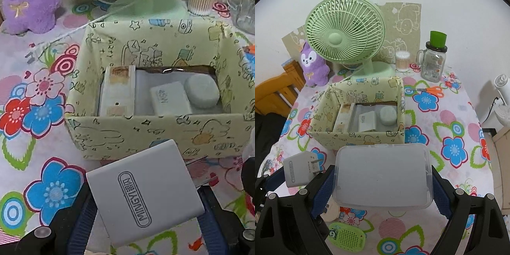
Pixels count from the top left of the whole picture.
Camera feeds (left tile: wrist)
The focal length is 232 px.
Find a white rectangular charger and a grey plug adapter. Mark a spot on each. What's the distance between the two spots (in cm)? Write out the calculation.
White rectangular charger: pixel (171, 99), depth ≈ 29.4 cm
Grey plug adapter: pixel (146, 197), depth ≈ 10.0 cm
Gap across the image ≈ 7.6 cm
Depth gap = 29.4 - 10.0 = 19.4 cm
Straight-line distance = sqrt(gap across the image^2 + depth gap^2) = sqrt(7.6^2 + 19.4^2) = 20.8 cm
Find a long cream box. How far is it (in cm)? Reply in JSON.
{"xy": [116, 91], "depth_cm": 30.6}
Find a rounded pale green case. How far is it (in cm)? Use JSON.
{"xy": [203, 89], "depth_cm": 31.4}
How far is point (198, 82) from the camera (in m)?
0.32
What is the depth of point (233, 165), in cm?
28.7
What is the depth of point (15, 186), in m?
0.27
